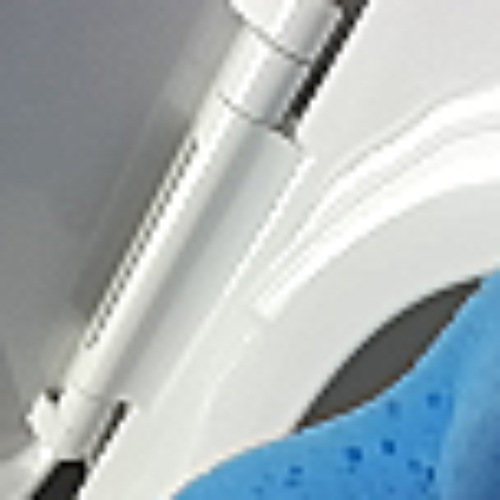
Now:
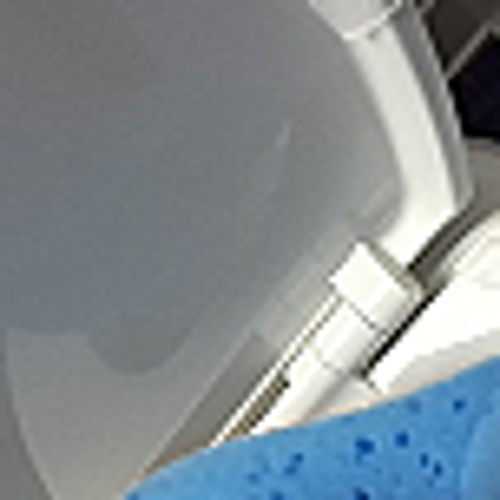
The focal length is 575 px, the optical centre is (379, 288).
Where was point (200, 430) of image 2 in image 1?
[110, 224]
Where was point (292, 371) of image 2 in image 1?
[200, 131]
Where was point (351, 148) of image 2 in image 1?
out of view
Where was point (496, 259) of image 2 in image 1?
out of view
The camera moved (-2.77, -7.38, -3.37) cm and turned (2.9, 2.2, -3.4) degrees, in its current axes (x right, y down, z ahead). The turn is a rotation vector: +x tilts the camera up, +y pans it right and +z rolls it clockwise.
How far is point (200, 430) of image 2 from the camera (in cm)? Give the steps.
Match in image 1: (110, 224)
Lens distortion: small
Corrected for the turn = (110, 224) rotated by (-2.9, -2.2, 3.4) degrees = (88, 236)
Shift in y = 236 − 430 = -194 px
Pixels from centre = 236 − 288 = -52 px
Depth = (focal length × move down − pixels from centre × move ahead) ÷ shift = (575 × (-7.38) − (-52) × (-3.37)) ÷ (-194) = (-4243.5 − 175.24) ÷ (-194) = -4418.74 ÷ (-194) = 22.8 cm
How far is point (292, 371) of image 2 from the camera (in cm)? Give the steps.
Match in image 1: (200, 131)
Lens distortion: small
Corrected for the turn = (200, 131) rotated by (-2.9, -2.2, 3.4) degrees = (187, 149)
Shift in y = 149 − 371 = -222 px
Pixels from centre = 149 − 288 = -139 px
Depth = (focal length × move down − pixels from centre × move ahead) ÷ shift = (575 × (-7.38) − (-139) × (-3.37)) ÷ (-222) = (-4243.5 − 468.43) ÷ (-222) = -4711.93 ÷ (-222) = 21.2 cm
